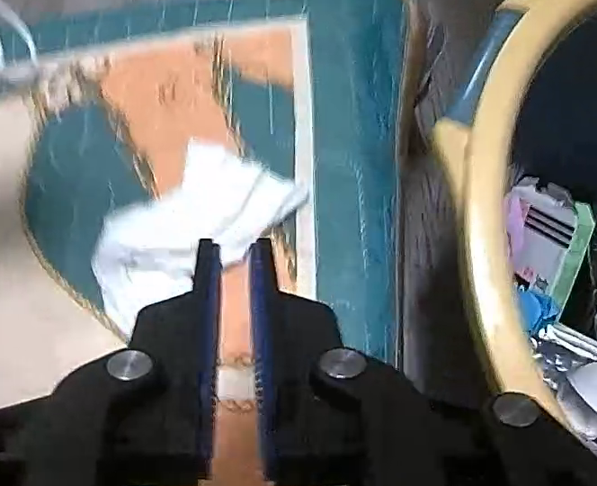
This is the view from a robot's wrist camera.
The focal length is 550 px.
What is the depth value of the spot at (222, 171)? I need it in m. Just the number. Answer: 0.235
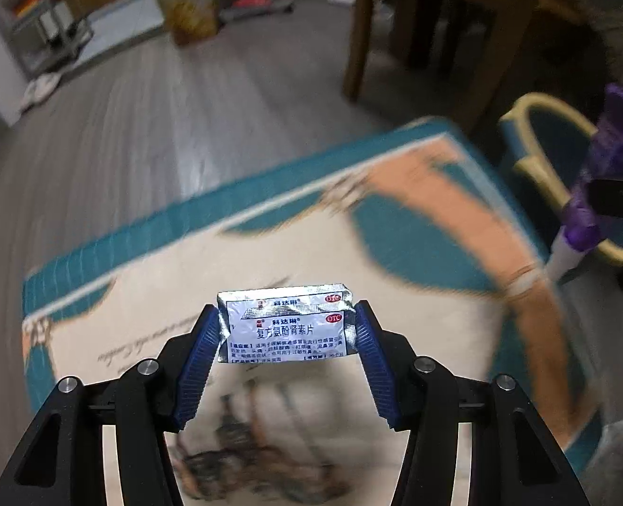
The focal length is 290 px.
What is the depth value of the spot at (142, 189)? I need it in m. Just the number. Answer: 0.537
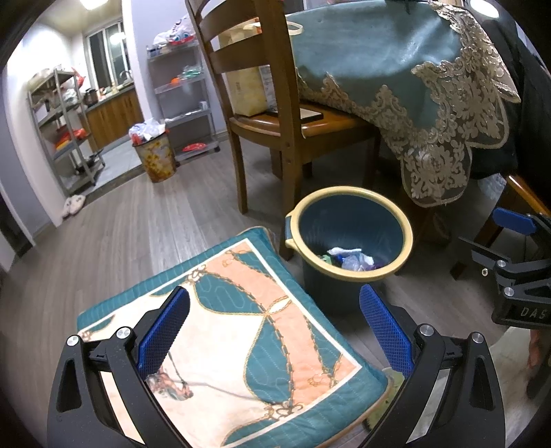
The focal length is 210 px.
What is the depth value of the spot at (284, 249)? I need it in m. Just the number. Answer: 0.678
